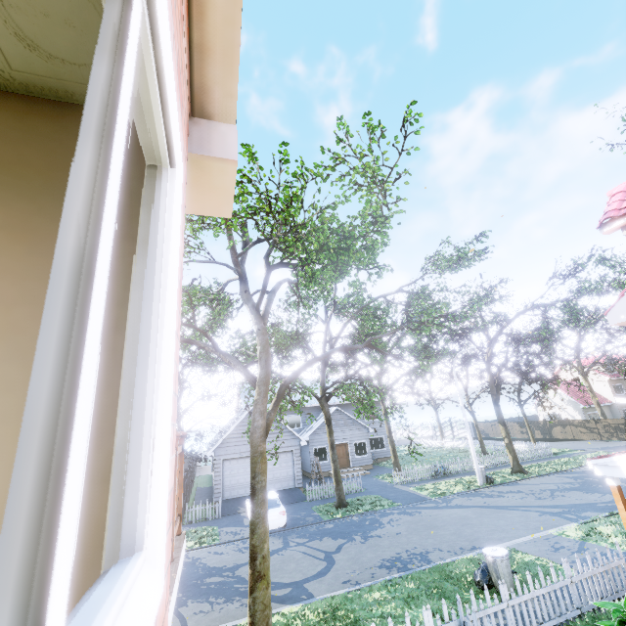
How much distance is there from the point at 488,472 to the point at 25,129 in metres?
29.3

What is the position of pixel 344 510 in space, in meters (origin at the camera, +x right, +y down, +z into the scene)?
(1.79, 11.09, 17.61)

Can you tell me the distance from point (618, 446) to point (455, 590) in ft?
105

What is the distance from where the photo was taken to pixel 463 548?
11.8 meters

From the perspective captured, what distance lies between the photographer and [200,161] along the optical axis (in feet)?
6.54

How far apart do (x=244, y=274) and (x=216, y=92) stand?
9193 mm

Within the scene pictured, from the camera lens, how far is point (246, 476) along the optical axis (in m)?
21.6

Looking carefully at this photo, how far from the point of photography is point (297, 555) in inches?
500

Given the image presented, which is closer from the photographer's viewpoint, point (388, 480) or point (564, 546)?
point (564, 546)

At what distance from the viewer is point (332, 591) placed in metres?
9.84

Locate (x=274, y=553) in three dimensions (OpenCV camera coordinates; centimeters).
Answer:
(-162, 1008, 1313)

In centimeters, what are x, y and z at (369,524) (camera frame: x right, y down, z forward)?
(276, 1039, 1536)

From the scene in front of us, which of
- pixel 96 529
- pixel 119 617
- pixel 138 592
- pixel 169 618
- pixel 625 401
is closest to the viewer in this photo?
pixel 119 617

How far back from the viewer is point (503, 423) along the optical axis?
2347 cm

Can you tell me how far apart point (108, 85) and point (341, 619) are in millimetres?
11490

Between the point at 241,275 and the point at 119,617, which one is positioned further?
the point at 241,275

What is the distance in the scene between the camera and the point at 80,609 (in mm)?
524

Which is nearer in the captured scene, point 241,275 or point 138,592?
point 138,592

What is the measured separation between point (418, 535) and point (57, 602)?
16739 mm

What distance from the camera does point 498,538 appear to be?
1238cm

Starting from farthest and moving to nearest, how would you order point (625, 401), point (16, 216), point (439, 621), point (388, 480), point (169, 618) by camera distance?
1. point (625, 401)
2. point (388, 480)
3. point (439, 621)
4. point (169, 618)
5. point (16, 216)

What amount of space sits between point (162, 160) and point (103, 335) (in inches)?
30.5

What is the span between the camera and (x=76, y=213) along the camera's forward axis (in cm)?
44
